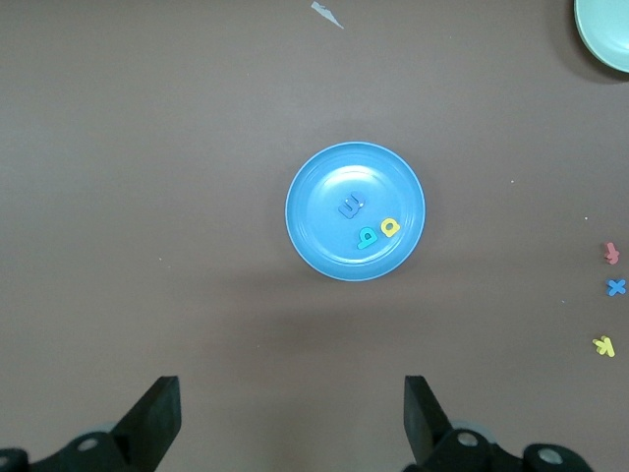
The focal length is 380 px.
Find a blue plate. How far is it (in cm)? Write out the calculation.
Position in the image: (355, 201)
Edge pixels: (306, 261), (404, 162)
Apparent size = sqrt((404 - 306)^2 + (261 - 162)^2) = 139 px
Actual size ≈ 19.8 cm
Distance = focal length * actual size / apparent size = 380 * 19.8 / 139 = 54.1 cm
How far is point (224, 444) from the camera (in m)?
0.625
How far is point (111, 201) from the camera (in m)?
0.571
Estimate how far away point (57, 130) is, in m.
0.558
